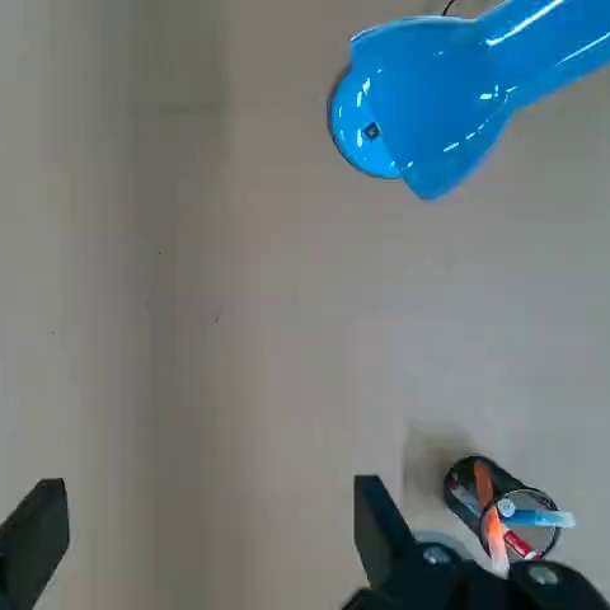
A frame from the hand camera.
Q1. Along the approach direction, how far is the blue desk lamp at 444,95 past the fingertips? Reply in plain English.
A1. It's 4.7 inches.

Q2. Using the camera on the wrist, should the hand be nudged up or down to point right at the blue desk lamp at 444,95? Reply in plain English.
A2. In the picture, up.

Q3. You're trying to reach the blue desk lamp at 444,95. Move left or right? Reply in plain English.
A3. Confirmed: right.

